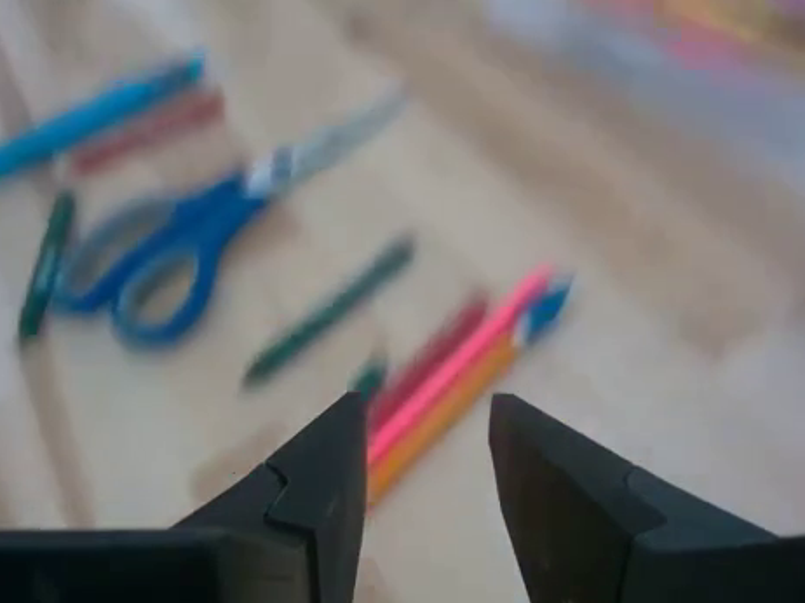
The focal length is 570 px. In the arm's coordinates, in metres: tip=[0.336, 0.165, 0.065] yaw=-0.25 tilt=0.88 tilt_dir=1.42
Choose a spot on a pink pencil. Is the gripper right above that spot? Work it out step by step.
Pink pencil: at (532, 288)
Going straight down, the gripper lands at: (440, 505)
Offset right in the picture ≈ 0.039 m
Offset up in the picture ≈ 0.080 m
Picture right, in the arm's axes = (cos(yaw), sin(yaw)) = (cos(-0.25), sin(-0.25)) = (0.969, -0.247)
Picture up, in the arm's axes = (-sin(yaw), cos(yaw)) = (0.247, 0.969)
Move = offset right × picture right + offset up × picture up = 0.039 × (0.969, -0.247) + 0.080 × (0.247, 0.969) = (0.058, 0.068) m
Target = tip + move = (0.336, 0.165) + (0.058, 0.068) = (0.394, 0.233) m
Length of the move = √(0.058² + 0.068²) = 0.089 m
Lined up (within 0.02 m)? 0.089 ≥ 0.02, so no
